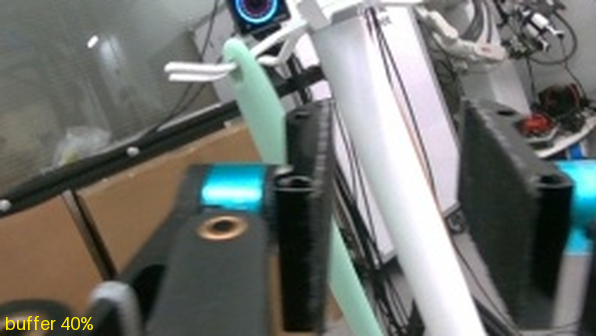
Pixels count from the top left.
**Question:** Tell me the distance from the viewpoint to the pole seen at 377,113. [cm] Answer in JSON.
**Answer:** {"answer_cm": 16}

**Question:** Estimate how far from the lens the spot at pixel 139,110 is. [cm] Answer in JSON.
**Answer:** {"answer_cm": 273}

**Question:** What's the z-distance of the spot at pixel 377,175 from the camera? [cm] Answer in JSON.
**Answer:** {"answer_cm": 17}

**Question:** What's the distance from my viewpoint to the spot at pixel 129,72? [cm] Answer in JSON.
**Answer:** {"answer_cm": 272}

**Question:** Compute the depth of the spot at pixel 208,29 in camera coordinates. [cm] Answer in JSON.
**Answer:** {"answer_cm": 286}

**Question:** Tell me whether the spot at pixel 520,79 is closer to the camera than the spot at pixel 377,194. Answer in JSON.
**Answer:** {"answer": false}

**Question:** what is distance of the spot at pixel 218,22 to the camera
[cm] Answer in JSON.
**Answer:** {"answer_cm": 258}

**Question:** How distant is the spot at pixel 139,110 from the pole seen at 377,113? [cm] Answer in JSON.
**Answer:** {"answer_cm": 271}

